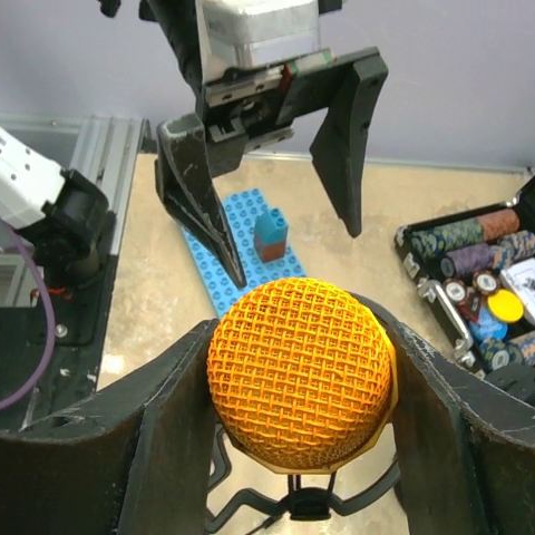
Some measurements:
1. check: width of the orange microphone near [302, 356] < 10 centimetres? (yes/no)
yes
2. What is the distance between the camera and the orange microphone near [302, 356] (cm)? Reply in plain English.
The distance from the camera to the orange microphone near [302, 356] is 11.4 centimetres.
